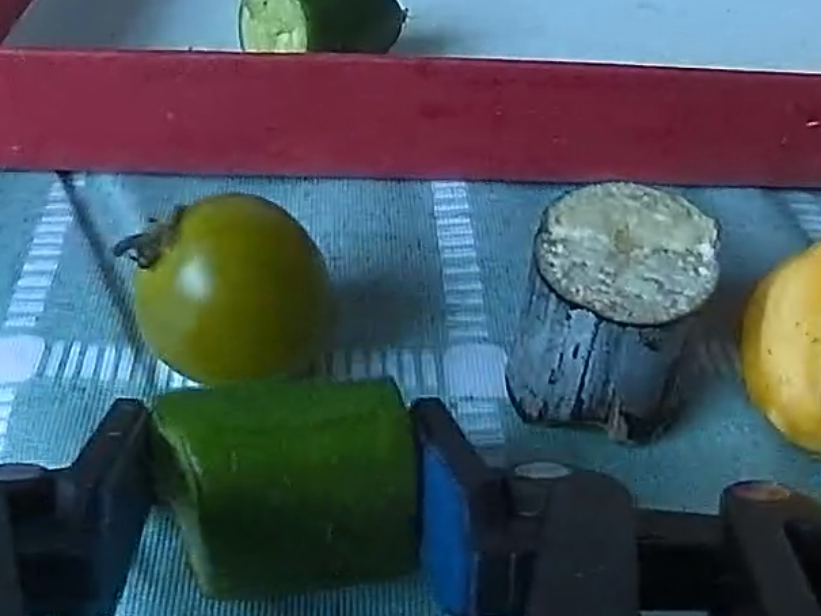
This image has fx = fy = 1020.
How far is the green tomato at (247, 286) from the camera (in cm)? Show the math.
Physical size ~ 3.4 cm
Opposite edges: (135, 318), (325, 265)
Apparent size = sqrt((325 - 135)**2 + (318 - 265)**2) = 197 px
Depth = focal length * physical size / apparent size = 1020 * 3.4 / 197 = 17.6 cm
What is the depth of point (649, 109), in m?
0.216
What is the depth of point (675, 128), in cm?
21.8
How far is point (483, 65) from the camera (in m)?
0.214
